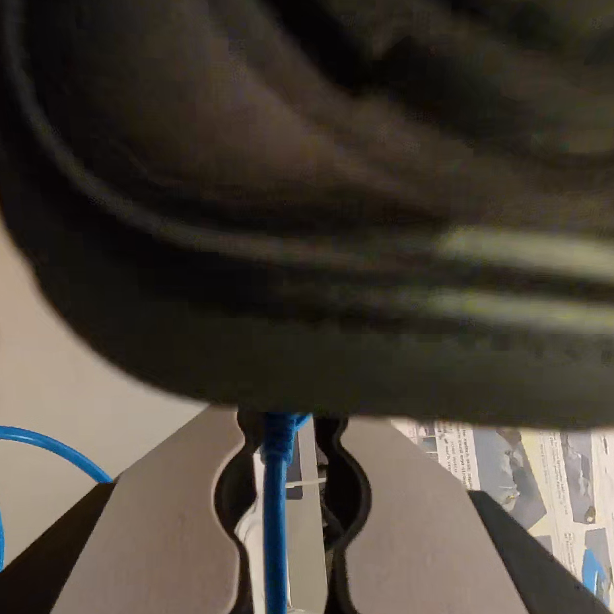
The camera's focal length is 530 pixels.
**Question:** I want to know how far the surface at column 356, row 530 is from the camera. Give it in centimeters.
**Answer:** 8.0 cm.

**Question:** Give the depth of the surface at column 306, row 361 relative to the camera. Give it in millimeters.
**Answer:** 42 mm.

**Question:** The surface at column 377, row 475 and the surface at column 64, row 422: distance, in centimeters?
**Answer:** 34.3 cm.

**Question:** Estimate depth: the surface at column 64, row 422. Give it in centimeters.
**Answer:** 37.3 cm.

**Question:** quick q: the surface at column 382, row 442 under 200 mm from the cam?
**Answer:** Yes.

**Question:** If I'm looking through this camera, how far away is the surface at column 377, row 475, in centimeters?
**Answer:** 9.4 cm.

